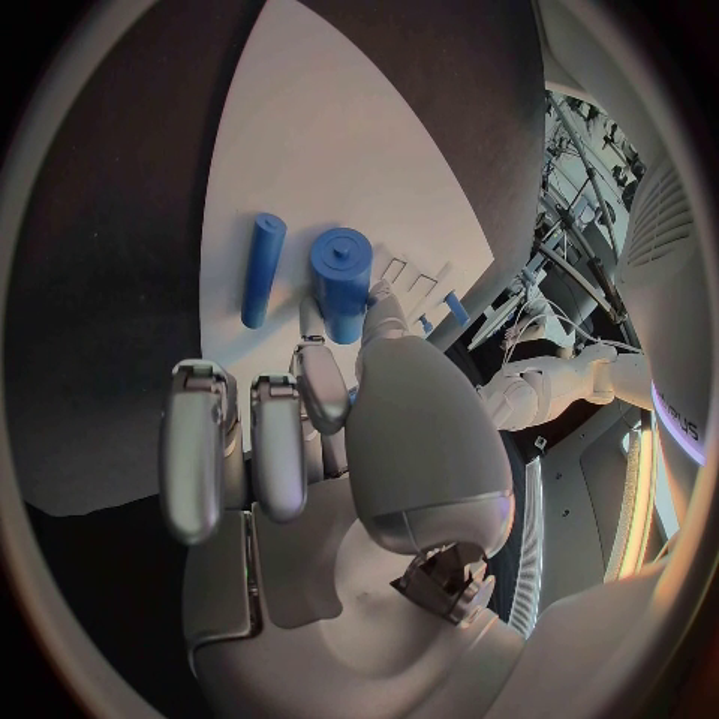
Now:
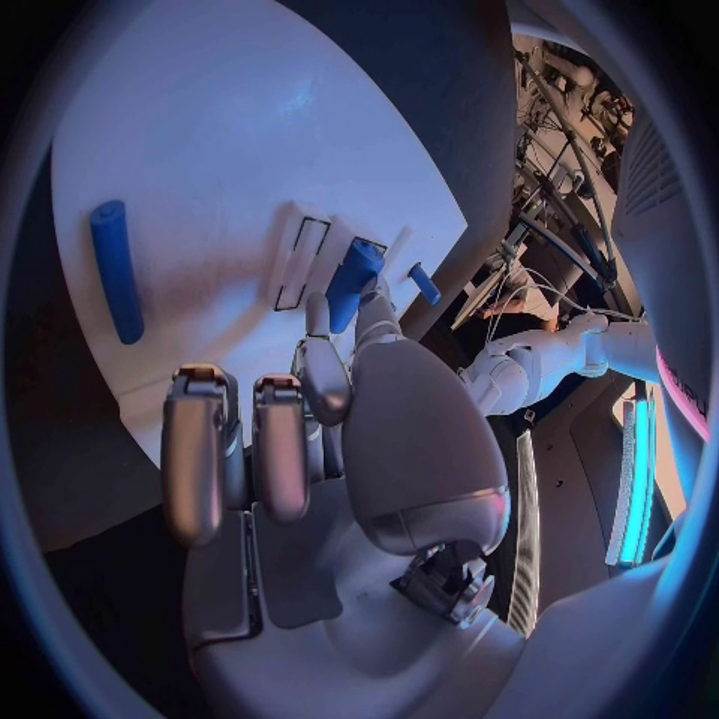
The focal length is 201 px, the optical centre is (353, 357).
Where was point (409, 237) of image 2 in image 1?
[450, 271]
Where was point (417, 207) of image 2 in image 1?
[458, 248]
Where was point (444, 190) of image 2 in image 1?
[479, 234]
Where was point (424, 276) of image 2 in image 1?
[455, 300]
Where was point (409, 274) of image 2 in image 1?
[445, 299]
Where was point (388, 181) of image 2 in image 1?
[443, 231]
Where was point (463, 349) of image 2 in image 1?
[478, 369]
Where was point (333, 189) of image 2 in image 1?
[408, 236]
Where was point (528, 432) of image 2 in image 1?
[537, 459]
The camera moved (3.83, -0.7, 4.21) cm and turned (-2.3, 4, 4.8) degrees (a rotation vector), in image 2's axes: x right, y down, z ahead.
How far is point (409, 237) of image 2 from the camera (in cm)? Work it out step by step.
Match in image 1: (450, 271)
Lens distortion: too large to triangulate
Depth ≈ 17.8 cm
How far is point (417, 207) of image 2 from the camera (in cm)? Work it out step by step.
Match in image 1: (458, 248)
Lens distortion: too large to triangulate
Depth ≈ 15.8 cm
